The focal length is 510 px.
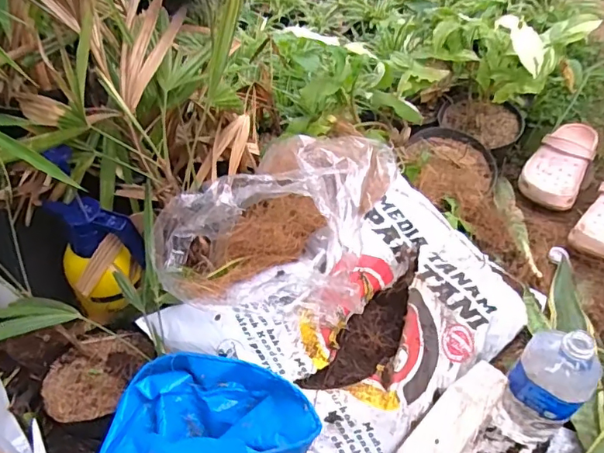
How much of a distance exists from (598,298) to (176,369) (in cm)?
69.6

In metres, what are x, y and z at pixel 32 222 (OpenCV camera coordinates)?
(-0.444, -0.007, 0.822)

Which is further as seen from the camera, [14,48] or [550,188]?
[550,188]

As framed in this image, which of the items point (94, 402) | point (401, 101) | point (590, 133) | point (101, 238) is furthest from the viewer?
point (590, 133)

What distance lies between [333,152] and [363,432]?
15.14 inches

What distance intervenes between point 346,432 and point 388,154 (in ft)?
1.43

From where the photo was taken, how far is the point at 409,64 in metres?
0.99

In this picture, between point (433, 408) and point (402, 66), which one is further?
point (402, 66)

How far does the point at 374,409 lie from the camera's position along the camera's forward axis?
0.63 meters

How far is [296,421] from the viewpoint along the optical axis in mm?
545

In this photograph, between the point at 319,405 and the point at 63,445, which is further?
the point at 63,445

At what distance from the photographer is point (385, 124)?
3.307 ft

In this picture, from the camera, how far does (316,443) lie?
0.62 m

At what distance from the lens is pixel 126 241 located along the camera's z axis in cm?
78.7

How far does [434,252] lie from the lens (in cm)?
80.9

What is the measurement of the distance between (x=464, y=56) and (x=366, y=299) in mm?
553

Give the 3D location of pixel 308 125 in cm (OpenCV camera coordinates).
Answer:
(1.2, -18.6, 94.1)

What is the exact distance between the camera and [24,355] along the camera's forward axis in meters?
0.90

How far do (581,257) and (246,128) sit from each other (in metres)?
0.62

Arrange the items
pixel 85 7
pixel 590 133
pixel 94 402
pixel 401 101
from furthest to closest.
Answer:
1. pixel 590 133
2. pixel 401 101
3. pixel 94 402
4. pixel 85 7

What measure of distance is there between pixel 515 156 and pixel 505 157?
0.076 feet

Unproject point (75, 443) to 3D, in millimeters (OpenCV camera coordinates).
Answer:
(-323, 309, 715)

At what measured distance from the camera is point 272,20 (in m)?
1.54
